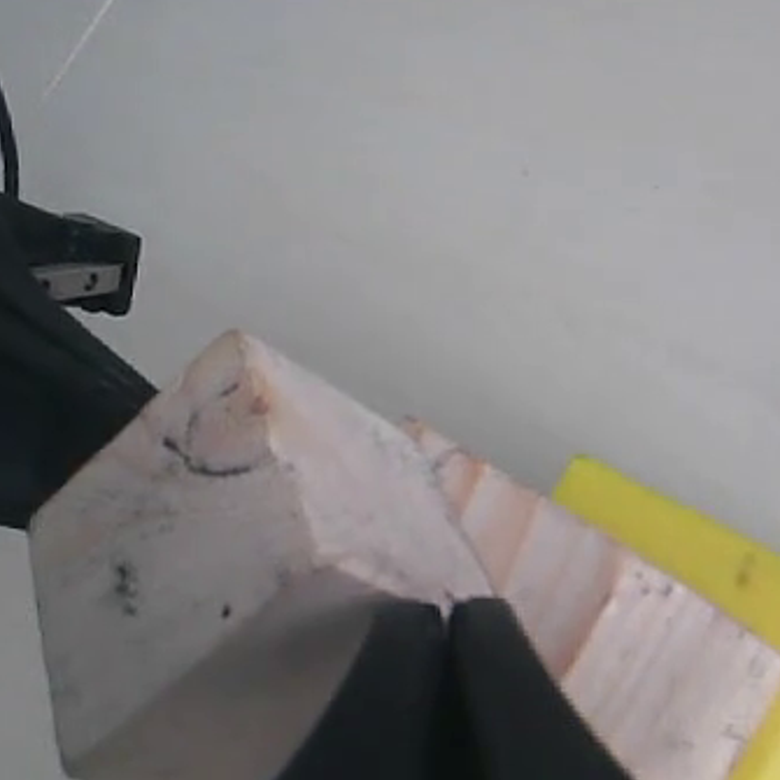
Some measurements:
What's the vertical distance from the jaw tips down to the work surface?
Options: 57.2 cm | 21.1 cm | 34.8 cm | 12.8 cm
21.1 cm
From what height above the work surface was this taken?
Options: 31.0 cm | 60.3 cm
31.0 cm
